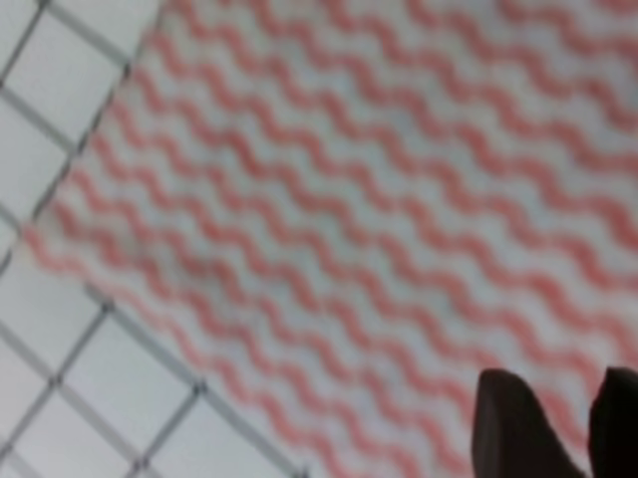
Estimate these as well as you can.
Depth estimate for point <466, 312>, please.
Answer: Maybe 181mm.
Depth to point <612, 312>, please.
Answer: It's 170mm away.
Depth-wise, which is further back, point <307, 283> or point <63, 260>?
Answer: Point <63, 260> is deeper.
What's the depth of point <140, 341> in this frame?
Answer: I'd estimate 224mm.
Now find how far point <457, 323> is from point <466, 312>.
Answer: Somewhere around 4mm.
